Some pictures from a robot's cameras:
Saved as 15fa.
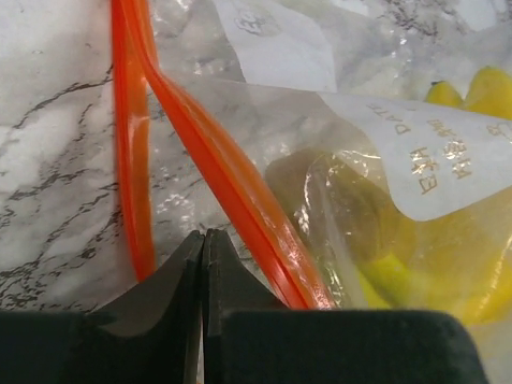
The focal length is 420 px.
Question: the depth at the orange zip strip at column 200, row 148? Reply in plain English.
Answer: The depth is 12.6 centimetres.

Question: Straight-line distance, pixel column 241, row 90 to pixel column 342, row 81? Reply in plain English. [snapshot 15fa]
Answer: Looks like 7.6 centimetres.

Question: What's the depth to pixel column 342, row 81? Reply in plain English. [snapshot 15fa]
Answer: Its depth is about 23.4 centimetres.

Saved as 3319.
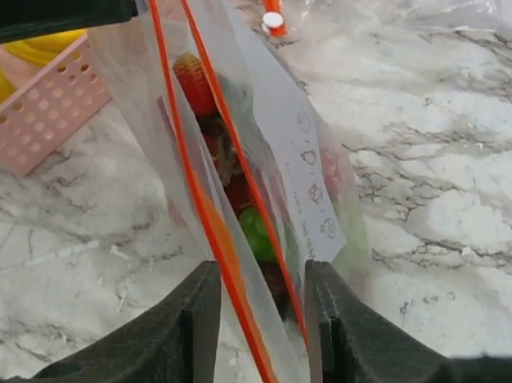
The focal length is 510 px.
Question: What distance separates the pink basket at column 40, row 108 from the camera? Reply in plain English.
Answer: The depth is 41.1 centimetres.

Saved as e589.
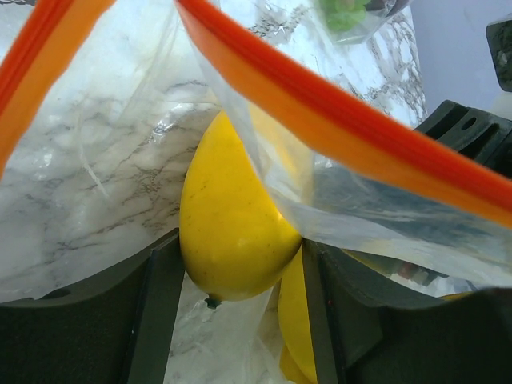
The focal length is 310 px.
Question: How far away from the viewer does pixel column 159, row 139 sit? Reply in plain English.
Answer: Maybe 16.2 centimetres.

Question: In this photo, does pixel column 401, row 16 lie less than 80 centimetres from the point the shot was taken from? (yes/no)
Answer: yes

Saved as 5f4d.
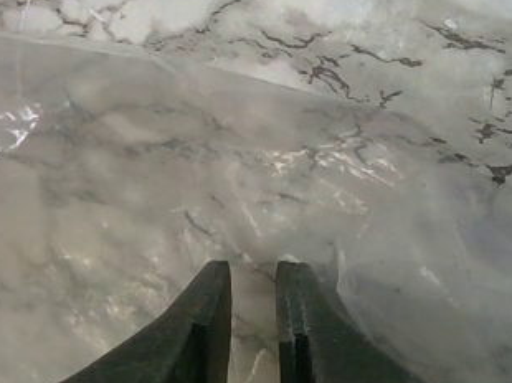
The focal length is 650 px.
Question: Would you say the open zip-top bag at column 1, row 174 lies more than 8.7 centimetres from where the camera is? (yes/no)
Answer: yes

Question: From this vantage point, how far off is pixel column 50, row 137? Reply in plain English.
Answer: Around 19.3 centimetres.

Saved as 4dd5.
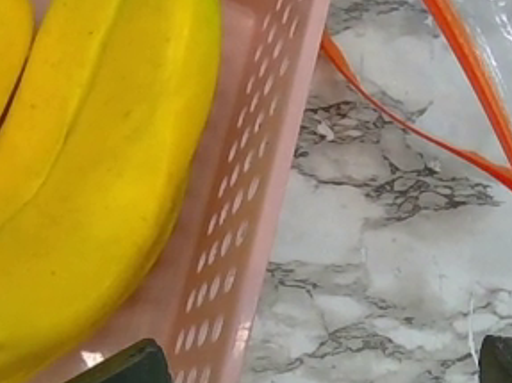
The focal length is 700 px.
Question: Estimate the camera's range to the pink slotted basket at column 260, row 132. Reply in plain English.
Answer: Around 23.3 centimetres.

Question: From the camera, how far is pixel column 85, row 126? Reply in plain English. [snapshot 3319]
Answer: Pixel column 85, row 126 sits about 46.5 centimetres away.

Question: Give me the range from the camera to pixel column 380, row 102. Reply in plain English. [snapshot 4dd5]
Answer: Roughly 32.4 centimetres from the viewpoint.

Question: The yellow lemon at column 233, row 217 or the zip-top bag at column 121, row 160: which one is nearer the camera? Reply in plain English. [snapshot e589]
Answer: It's the yellow lemon.

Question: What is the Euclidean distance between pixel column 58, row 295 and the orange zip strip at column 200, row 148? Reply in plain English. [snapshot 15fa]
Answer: It comes to 6.4 centimetres.

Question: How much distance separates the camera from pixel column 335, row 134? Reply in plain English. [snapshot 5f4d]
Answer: That's 14.5 centimetres.

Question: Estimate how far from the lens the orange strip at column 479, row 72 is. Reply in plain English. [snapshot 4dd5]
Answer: Its depth is about 25.2 centimetres.

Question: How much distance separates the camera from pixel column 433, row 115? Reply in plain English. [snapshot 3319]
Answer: The depth is 41.9 centimetres.

